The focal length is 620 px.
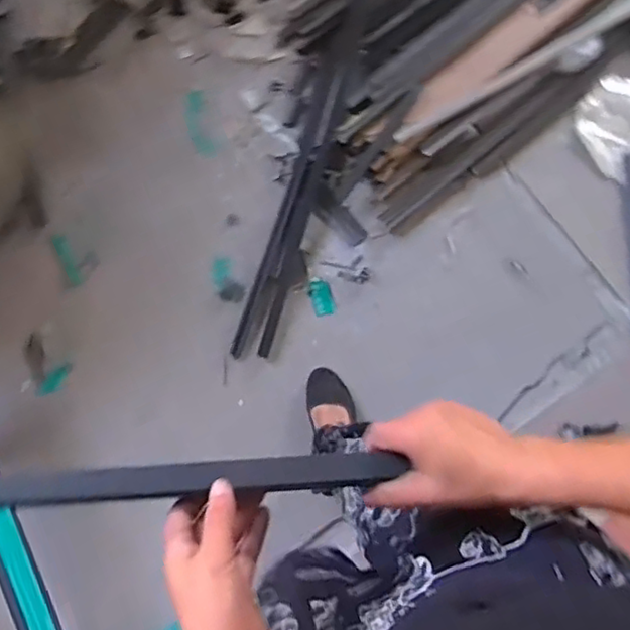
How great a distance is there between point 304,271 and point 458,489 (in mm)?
1004

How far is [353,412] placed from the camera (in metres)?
1.45

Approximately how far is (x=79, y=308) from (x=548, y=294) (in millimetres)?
1115

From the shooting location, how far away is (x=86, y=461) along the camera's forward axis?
1.42 meters

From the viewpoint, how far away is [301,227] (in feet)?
4.92

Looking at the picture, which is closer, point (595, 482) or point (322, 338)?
point (595, 482)

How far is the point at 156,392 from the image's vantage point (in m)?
1.47

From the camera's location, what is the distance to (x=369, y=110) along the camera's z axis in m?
1.49

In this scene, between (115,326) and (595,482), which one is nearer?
(595,482)

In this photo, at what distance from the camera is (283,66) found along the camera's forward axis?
1.55 metres

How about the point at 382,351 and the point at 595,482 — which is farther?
the point at 382,351

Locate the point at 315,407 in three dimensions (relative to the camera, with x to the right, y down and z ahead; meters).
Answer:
(-0.008, 0.185, 1.401)

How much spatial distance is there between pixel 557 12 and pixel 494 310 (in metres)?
0.81

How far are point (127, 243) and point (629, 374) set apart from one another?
46.92 inches

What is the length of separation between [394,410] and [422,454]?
0.93 m

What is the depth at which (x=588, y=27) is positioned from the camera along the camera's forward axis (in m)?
1.56

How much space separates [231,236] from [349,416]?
48.7 cm

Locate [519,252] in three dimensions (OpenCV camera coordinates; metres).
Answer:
(0.484, -0.164, 1.527)

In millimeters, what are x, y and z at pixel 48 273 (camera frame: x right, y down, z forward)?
(-648, -107, 1463)

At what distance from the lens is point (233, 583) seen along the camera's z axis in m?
0.47

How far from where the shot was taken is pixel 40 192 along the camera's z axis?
1464mm
